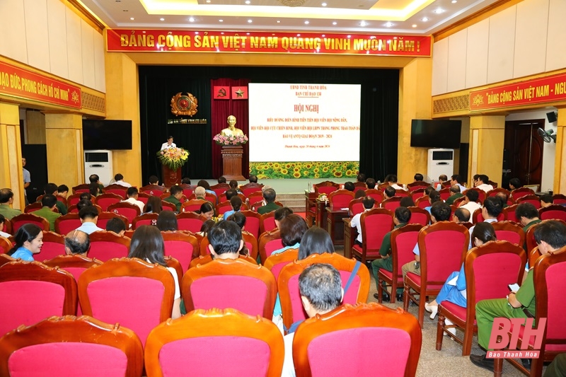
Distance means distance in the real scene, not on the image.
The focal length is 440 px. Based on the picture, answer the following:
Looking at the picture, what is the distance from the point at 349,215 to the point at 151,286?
4.16m

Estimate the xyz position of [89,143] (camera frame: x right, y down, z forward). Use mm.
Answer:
(-4526, -1043, 10266)

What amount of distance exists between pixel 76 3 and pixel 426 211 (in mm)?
7987

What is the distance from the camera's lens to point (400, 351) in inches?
59.7

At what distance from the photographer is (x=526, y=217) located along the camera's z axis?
409 centimetres

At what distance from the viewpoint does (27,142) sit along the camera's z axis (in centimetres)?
1014

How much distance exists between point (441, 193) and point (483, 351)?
13.3 ft

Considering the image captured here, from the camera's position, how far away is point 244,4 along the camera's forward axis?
9.51 m

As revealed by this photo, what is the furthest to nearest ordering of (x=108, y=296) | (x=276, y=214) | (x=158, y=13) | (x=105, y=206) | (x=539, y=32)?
(x=158, y=13)
(x=539, y=32)
(x=105, y=206)
(x=276, y=214)
(x=108, y=296)

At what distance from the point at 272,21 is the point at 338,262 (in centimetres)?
886

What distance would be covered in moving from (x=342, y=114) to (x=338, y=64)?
1807mm

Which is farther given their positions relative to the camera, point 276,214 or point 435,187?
point 435,187

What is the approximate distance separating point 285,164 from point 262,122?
1.39m

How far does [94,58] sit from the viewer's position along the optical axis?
10.1 m

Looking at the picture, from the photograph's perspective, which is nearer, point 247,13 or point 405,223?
point 405,223

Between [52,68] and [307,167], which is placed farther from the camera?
[307,167]

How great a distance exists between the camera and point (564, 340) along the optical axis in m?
2.51

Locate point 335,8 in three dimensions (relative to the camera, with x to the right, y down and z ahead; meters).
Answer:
(1.18, -4.04, 9.82)

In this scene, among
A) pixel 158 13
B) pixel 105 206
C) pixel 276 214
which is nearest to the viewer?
pixel 276 214

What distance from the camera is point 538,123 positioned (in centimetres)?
1118

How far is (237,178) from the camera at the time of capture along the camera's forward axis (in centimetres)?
1227

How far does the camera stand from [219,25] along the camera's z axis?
34.6 ft

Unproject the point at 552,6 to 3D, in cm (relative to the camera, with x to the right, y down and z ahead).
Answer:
(461, -311, 749)
